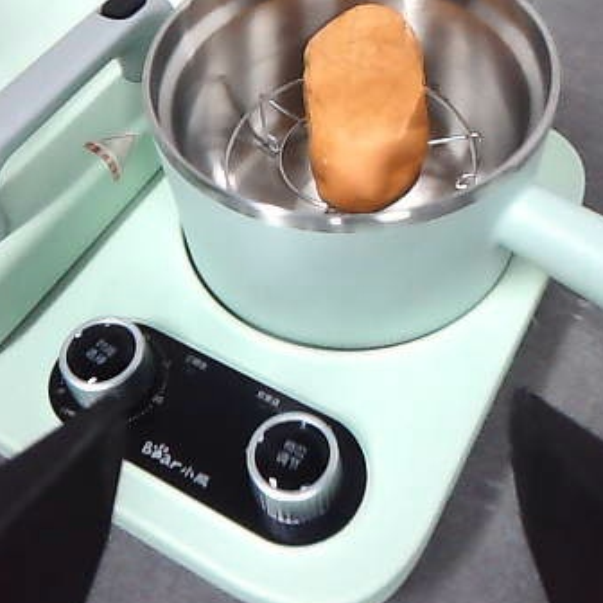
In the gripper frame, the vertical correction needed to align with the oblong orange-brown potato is 5 mm up.
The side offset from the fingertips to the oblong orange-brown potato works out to 19 mm to the right.
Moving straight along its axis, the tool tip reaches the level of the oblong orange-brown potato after 189 mm.
